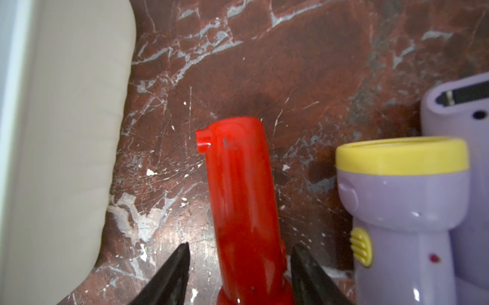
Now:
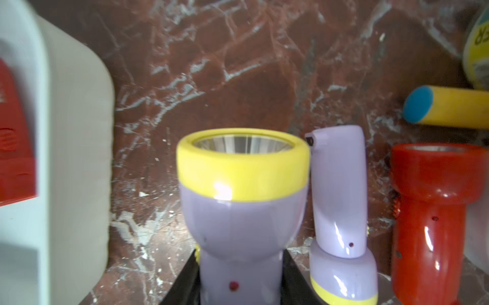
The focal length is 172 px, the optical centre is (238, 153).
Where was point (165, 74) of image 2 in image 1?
[194, 20]
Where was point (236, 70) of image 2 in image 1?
[288, 12]
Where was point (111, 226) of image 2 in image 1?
[107, 211]
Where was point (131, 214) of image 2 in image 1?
[133, 198]
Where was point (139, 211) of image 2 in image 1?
[144, 195]
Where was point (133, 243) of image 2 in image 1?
[131, 237]
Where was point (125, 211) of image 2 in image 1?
[127, 193]
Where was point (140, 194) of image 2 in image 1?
[148, 172]
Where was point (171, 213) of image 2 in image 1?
[184, 202]
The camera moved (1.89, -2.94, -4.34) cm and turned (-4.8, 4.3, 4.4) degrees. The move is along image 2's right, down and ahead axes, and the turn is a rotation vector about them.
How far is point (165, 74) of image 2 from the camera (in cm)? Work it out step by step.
Match in image 1: (194, 20)
Lens distortion: small, but non-square pixels can throw off triangulation
Estimated depth: about 15.5 cm
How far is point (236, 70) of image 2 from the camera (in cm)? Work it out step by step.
Match in image 1: (288, 12)
Lens distortion: small, but non-square pixels can throw off triangulation
Estimated depth: about 15.0 cm
